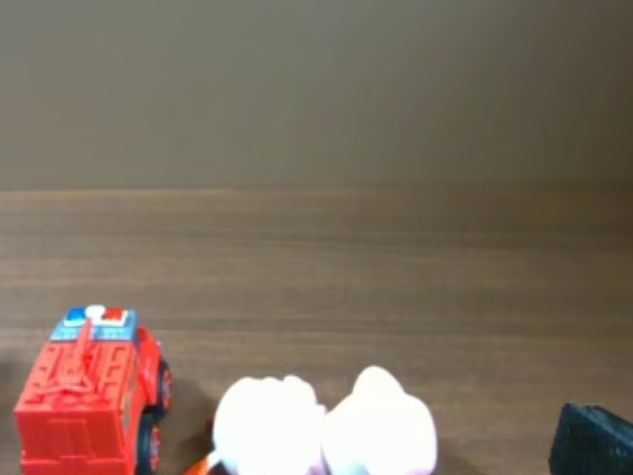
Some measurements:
- Sweeping the gripper from the image's right edge toward its left edge, which object does it meet first, the red toy fire truck or the pale pink plush toy?
- the pale pink plush toy
- Copying the photo's arrangement of the red toy fire truck and the pale pink plush toy onto a shelf, which side would the pale pink plush toy occupy, right or left?
- right
